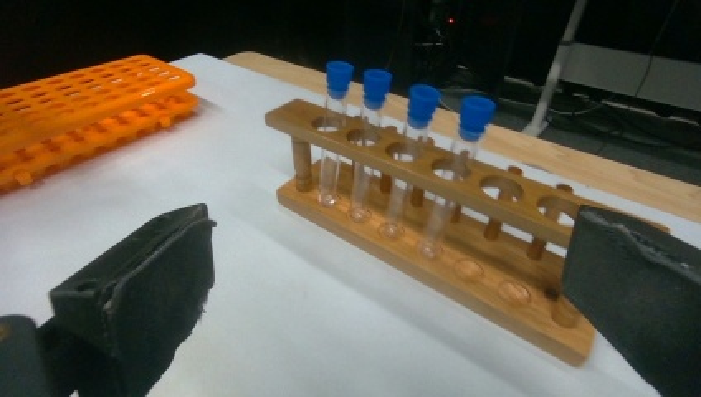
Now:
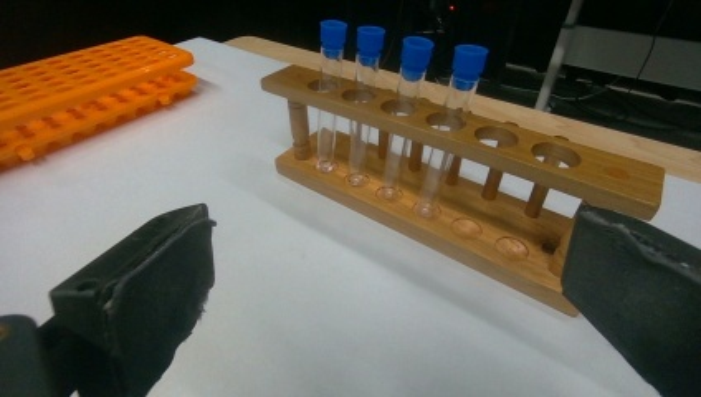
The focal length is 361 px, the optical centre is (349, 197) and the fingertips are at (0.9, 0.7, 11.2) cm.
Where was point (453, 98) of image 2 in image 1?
[459, 145]
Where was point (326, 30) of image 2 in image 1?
[332, 73]
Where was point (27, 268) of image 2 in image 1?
[27, 284]
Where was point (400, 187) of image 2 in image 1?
[403, 224]
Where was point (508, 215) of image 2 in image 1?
[510, 257]
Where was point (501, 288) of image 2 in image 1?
[504, 335]
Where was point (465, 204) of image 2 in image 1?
[467, 244]
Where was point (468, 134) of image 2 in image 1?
[473, 185]
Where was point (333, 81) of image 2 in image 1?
[337, 119]
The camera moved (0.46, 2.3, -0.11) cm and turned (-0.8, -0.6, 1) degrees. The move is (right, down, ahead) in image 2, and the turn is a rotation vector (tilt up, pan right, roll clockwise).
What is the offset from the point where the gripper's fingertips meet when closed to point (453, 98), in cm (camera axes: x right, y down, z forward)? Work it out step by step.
Same point in image 1: (459, 145)
Lens distortion: small
Without the rotation = (459, 145) rotated by (0.8, 0.6, -1) degrees = (462, 138)
Shift in y = 138 - 98 = 40 px
Pixels from centre = 138 - 197 = -59 px
Depth = (focal length * move down - pixels from centre * move ahead) / shift = (361 * 2.3 - (-59) * (-0.11)) / 40 = (830.3 - 6.49) / 40 = 823.81 / 40 = 20.6 cm
Right of the camera = (x - centre x) * depth / focal length = (453 - 349) * 20.6 / 361 = 5.9 cm
Down from the camera = (y - centre y) * depth / focal length = (98 - 197) * 20.6 / 361 = -5.6 cm
From the fingertips = (right, down, depth) - fingertips = (5.9, -5.6, 20.6) - (0.9, 0.7, 11.2) = (5.0, -6.3, 9.4) cm
If I closed now, would that point be between the fingertips? no
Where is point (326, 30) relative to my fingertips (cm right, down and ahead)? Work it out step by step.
Same point in image 1: (332, 73)
Lens distortion: small
Without the rotation = (332, 73) rotated by (0.8, 0.6, -1) degrees = (333, 68)
Shift in y = 68 - 30 = 38 px
Pixels from centre = 68 - 197 = -129 px
Depth = (focal length * move down - pixels from centre * move ahead) / shift = (361 * 2.3 - (-129) * (-0.11)) / 38 = (830.3 - 14.19) / 38 = 816.11 / 38 = 21.5 cm
Right of the camera = (x - centre x) * depth / focal length = (326 - 349) * 21.5 / 361 = -1.4 cm
Down from the camera = (y - centre y) * depth / focal length = (30 - 197) * 21.5 / 361 = -9.9 cm
From the fingertips = (right, down, depth) - fingertips = (-1.4, -9.9, 21.5) - (0.9, 0.7, 11.2) = (-2.3, -10.6, 10.3) cm
If I closed now, would that point be between the fingertips? no
